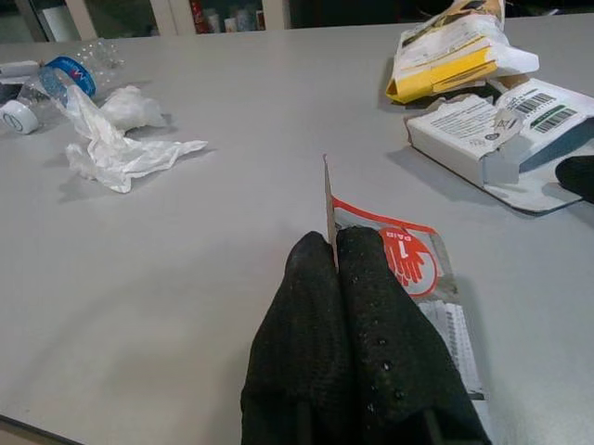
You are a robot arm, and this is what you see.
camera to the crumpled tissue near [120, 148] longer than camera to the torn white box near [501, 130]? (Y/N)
Y

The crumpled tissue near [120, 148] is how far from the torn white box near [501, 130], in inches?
10.2 in

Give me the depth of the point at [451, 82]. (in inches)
11.5 in

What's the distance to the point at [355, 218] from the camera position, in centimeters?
13.6 cm

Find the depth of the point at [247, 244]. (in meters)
0.206 m

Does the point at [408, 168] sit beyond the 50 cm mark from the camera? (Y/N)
N

